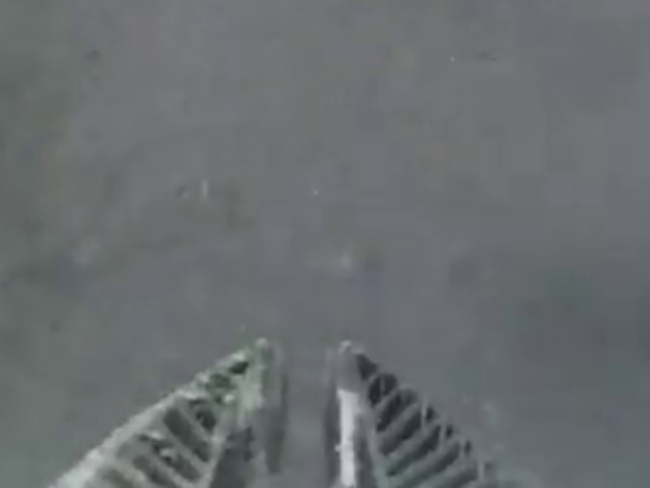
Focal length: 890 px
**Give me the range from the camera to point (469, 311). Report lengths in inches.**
About 7.5 in.

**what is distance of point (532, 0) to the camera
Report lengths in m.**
About 0.182 m.

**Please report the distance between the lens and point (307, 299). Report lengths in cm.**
About 19.1 cm.

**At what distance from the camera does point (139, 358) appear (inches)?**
About 7.6 in.

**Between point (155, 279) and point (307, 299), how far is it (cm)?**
About 3.2 cm.

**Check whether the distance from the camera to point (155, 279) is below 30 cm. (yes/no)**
Yes.

